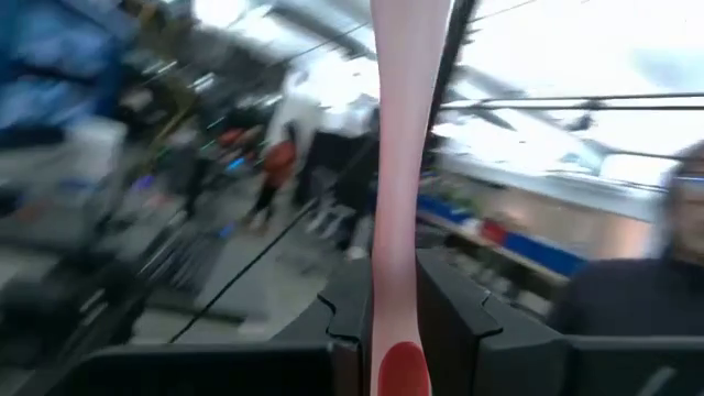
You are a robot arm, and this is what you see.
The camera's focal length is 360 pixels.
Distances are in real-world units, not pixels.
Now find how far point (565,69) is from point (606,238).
1.73 m.
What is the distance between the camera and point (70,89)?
0.89 m.
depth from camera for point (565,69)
3.25 m.
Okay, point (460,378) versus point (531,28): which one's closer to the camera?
Point (460,378).
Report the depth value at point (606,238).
3.59 m.
